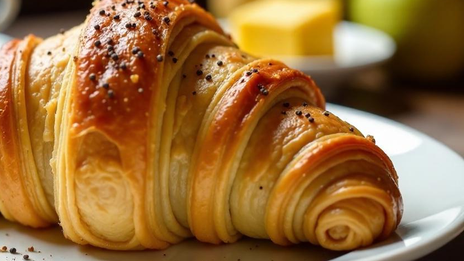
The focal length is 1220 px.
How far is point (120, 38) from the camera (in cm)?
42.0
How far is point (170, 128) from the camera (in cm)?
41.6
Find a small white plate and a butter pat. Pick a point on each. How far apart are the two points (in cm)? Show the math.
Small white plate: pixel (344, 54), depth ≈ 61.1 cm
Butter pat: pixel (286, 24), depth ≈ 59.1 cm
Gap across the image ≈ 3.5 cm
Depth gap = 61.1 - 59.1 = 2.0 cm
Straight-line distance = √(gap across the image² + depth gap²) = √(3.5² + 2.0²) = 4.0 cm
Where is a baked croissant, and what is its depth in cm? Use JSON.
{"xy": [146, 141], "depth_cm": 40.7}
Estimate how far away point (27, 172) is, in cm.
43.0
